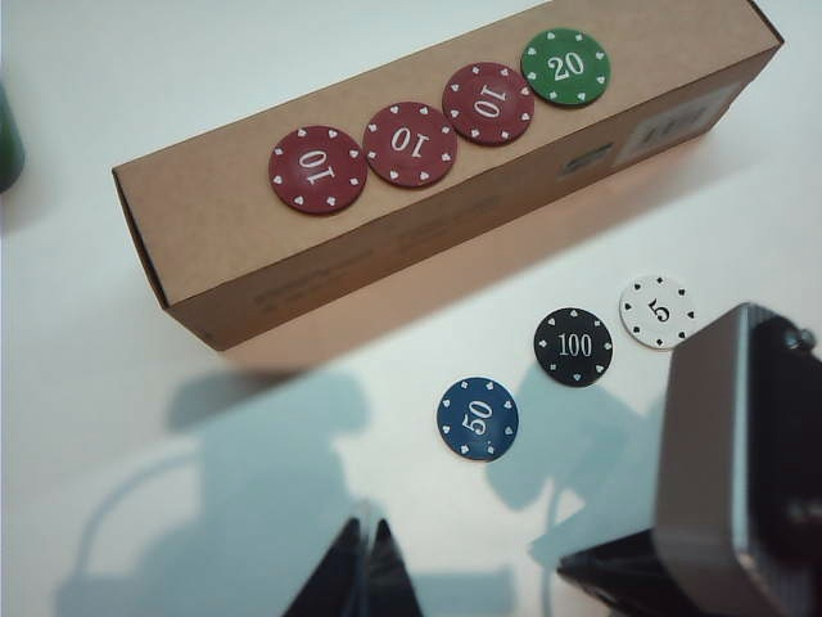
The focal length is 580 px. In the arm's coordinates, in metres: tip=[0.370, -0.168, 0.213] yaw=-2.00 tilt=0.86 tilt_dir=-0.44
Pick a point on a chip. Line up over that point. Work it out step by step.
Chip: pixel (478, 418)
Where the gripper would land: (394, 533)
Error right in the picture ~ 0.038 m
Error up in the picture ~ 0.051 m
Picture right, in the arm's axes = (cos(yaw), sin(yaw)) = (cos(-2.00), sin(-2.00)) = (-0.416, -0.909)
Picture up, in the arm's axes = (-sin(yaw), cos(yaw)) = (0.909, -0.416)
Move = error right * picture right + error up * picture up = 0.038 * (-0.416, -0.909) + 0.051 * (0.909, -0.416) = (0.031, -0.056) m
Goal = tip + move = (0.370, -0.168) + (0.031, -0.056) = (0.401, -0.224) m
Distance to move = sqrt(0.031**2 + (-0.056)**2) = 0.064 m
Already lined up (within 0.02 m)? 0.064 >= 0.02, so no
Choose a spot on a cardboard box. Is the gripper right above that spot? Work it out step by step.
Cardboard box: pixel (238, 264)
Where the gripper would land: (394, 533)
Error right in the picture ~ -0.061 m
Error up in the picture ~ 0.095 m
Picture right, in the arm's axes = (cos(yaw), sin(yaw)) = (cos(-2.00), sin(-2.00)) = (-0.416, -0.909)
Picture up, in the arm's axes = (-sin(yaw), cos(yaw)) = (0.909, -0.416)
Move = error right * picture right + error up * picture up = -0.061 * (-0.416, -0.909) + 0.095 * (0.909, -0.416) = (0.112, 0.016) m
Goal = tip + move = (0.370, -0.168) + (0.112, 0.016) = (0.482, -0.152) m
Distance to move = sqrt(0.112**2 + 0.016**2) = 0.113 m
Lined up (within 0.02 m)? 0.113 >= 0.02, so no
